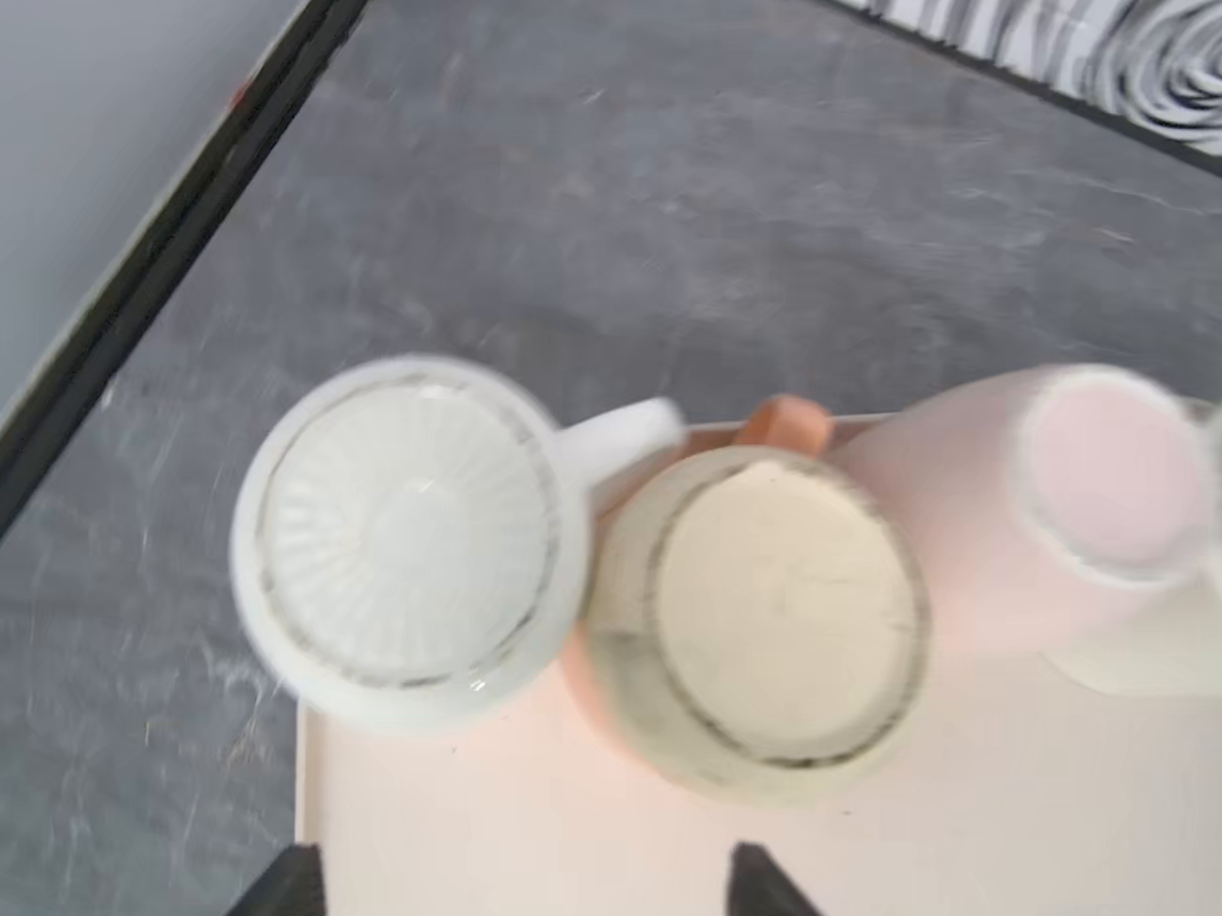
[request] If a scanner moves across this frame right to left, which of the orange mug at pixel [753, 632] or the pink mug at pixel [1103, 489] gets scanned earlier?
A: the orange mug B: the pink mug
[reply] B: the pink mug
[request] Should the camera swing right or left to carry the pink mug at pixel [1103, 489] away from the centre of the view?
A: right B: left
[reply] B: left
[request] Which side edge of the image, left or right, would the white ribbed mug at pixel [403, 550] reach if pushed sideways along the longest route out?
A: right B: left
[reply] A: right
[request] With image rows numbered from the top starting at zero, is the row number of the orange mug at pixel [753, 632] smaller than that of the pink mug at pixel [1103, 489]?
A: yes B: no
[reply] B: no
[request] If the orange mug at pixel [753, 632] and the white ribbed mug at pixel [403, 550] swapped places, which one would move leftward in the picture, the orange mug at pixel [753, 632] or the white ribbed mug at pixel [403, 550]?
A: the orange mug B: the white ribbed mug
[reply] A: the orange mug
